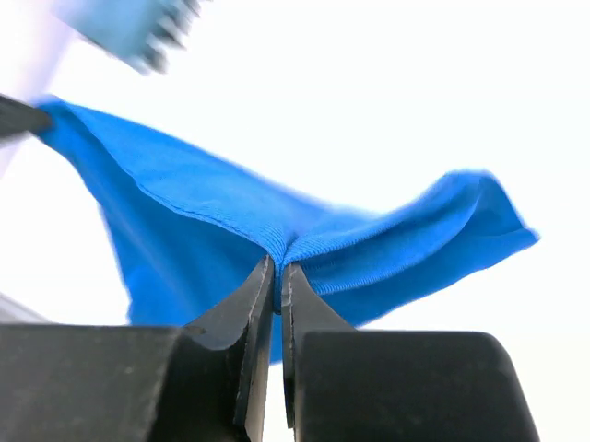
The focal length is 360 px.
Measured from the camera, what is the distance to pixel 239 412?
64mm

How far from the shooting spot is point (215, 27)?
2.176 ft

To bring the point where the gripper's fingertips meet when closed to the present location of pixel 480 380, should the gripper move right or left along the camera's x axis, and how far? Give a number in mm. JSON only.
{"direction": "right", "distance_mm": 23}

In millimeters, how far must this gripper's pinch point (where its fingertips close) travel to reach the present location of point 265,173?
391

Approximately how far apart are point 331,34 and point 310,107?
0.13 meters

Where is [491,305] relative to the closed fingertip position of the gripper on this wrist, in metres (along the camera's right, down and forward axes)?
(0.216, 0.068, 0.233)

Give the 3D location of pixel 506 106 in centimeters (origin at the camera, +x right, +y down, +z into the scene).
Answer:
(26.1, -14.9, 44.1)

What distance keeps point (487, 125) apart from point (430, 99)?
80mm

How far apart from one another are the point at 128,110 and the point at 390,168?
50.3 centimetres

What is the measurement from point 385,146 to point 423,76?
0.376 feet

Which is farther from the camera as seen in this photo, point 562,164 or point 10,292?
point 10,292

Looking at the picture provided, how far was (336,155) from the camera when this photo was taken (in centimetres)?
49.8

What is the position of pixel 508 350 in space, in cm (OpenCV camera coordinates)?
(21.8, 12.7, 36.5)

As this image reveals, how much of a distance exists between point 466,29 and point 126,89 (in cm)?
59.8

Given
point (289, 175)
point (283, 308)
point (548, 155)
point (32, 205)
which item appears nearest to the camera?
point (283, 308)

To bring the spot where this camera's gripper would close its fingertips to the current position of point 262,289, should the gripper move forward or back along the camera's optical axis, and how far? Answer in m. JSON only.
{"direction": "back", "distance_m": 0.045}

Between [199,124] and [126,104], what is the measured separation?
0.621 feet

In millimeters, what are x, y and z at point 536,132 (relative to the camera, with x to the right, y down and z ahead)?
(284, -111, 420)

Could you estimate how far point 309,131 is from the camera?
524mm

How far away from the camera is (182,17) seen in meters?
0.63

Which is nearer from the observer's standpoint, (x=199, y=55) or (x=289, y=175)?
(x=289, y=175)

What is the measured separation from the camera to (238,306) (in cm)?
9.2

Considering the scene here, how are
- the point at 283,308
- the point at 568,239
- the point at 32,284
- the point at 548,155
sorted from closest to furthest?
1. the point at 283,308
2. the point at 568,239
3. the point at 548,155
4. the point at 32,284

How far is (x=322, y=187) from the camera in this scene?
1.607 ft

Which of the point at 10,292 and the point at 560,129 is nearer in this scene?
the point at 560,129

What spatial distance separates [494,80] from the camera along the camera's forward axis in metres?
0.46

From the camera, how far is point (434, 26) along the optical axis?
0.51m
